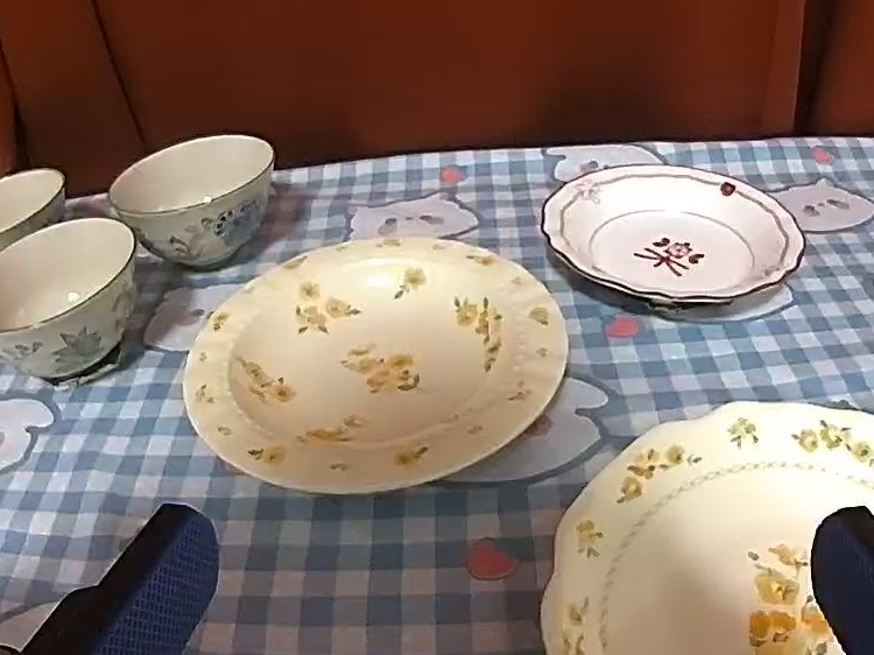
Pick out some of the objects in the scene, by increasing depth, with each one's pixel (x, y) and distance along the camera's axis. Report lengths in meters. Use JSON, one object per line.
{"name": "cream floral plate", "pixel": [388, 364], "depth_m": 0.402}
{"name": "scalloped floral plate", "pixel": [658, 233], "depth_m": 0.509}
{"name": "floral ceramic bowl", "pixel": [230, 184], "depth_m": 0.521}

